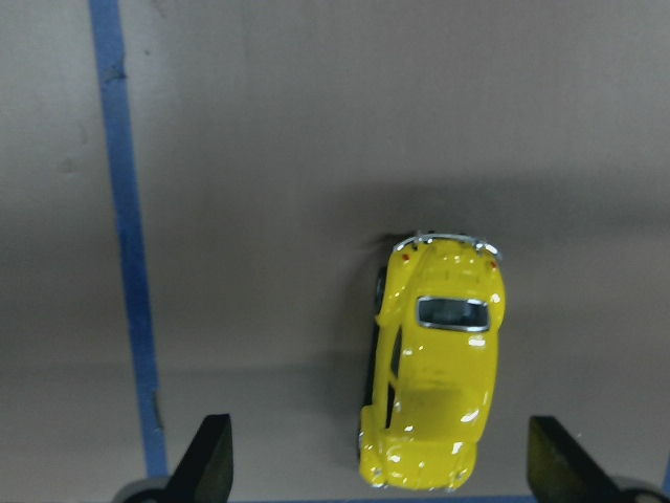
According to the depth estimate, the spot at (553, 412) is 20.9 cm from the camera.
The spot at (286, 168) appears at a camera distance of 17.9 cm.
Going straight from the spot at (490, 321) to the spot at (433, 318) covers 2.0 cm.
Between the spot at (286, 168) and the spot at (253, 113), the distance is 2.2 cm.
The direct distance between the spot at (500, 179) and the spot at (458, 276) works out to 4.1 cm.
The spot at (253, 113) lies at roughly 17.4 cm from the camera.
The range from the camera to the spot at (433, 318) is 17.1 cm.
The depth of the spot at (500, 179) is 18.2 cm.
